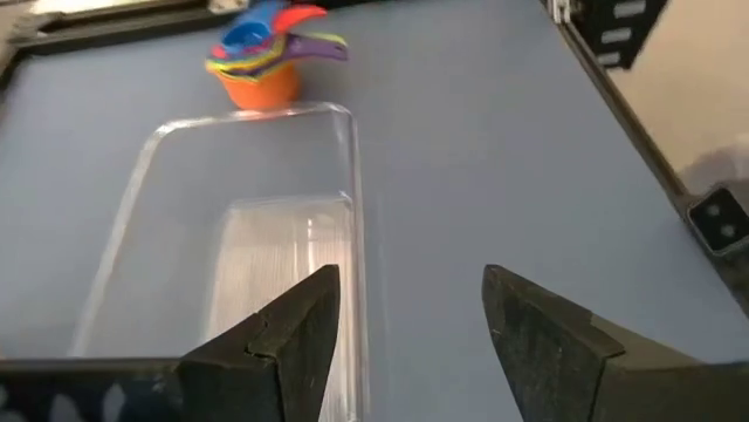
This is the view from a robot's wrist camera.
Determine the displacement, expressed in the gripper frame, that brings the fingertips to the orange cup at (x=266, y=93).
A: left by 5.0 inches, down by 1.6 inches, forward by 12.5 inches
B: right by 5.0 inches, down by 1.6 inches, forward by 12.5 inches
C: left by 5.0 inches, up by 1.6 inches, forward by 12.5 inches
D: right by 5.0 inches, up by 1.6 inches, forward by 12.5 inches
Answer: C
